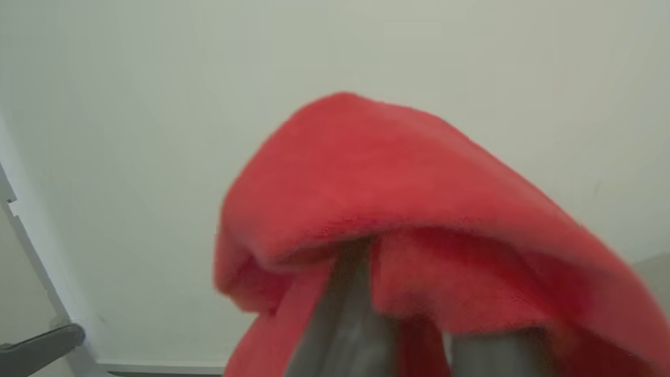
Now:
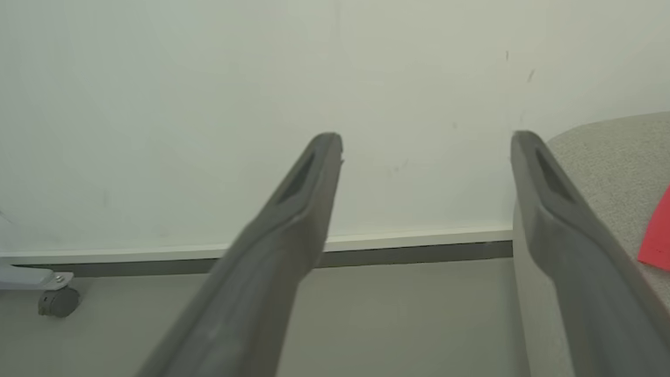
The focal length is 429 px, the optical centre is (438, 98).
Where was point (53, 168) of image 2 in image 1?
[152, 282]
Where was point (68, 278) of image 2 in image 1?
out of view
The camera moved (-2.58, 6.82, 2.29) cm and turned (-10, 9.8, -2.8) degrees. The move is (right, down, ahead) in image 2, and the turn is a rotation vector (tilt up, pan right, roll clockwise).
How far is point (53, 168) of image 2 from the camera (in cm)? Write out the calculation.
In image 1: (152, 282)
Lens distortion: too large to triangulate
Estimated depth ≈ 74.9 cm
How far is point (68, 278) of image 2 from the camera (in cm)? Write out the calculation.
In image 1: out of view, so can't triangulate
Estimated depth ≈ 77.6 cm
